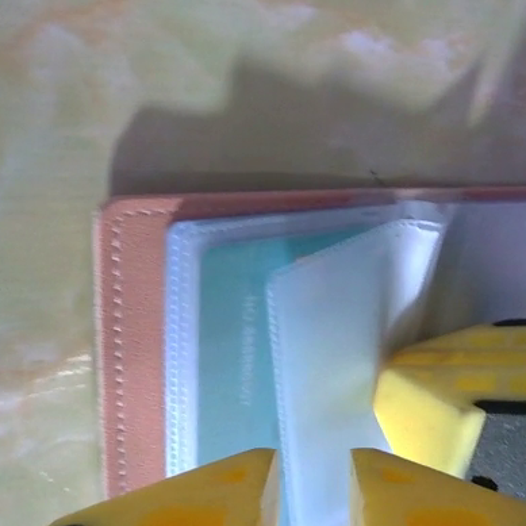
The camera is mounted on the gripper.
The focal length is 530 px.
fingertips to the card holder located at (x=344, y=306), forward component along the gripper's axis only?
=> The card holder located at (x=344, y=306): 1.6 inches.
